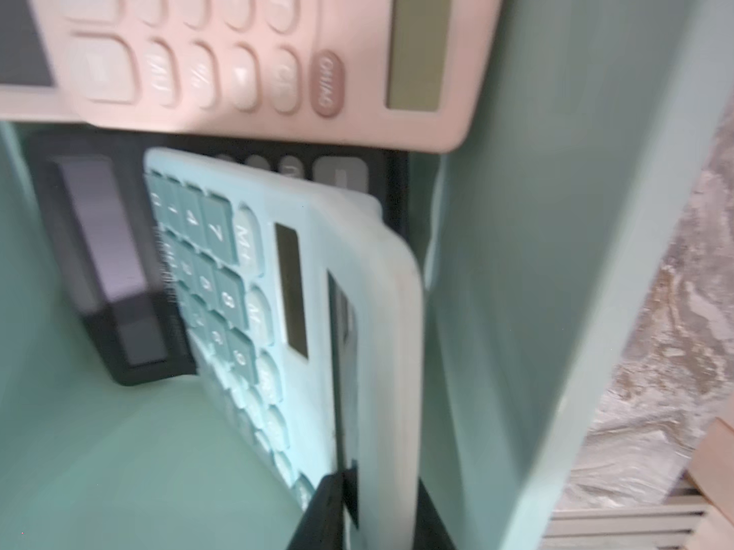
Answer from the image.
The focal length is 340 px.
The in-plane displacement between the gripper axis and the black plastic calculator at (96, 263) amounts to 12.4 centimetres left and 3.4 centimetres up.
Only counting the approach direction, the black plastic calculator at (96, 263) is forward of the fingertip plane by 7.7 centimetres.
